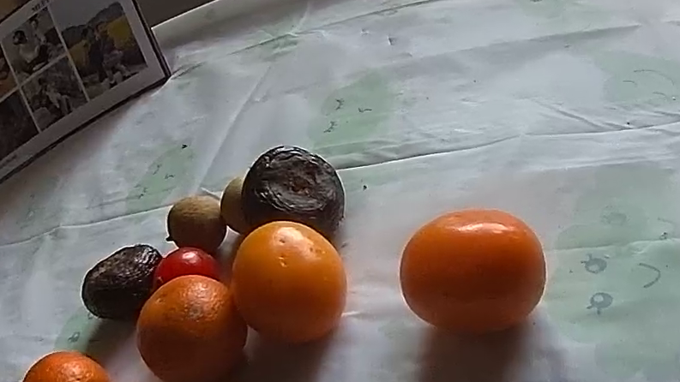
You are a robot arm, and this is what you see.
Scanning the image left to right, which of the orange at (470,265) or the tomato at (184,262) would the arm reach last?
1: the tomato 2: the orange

2

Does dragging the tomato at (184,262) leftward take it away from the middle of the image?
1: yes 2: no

1

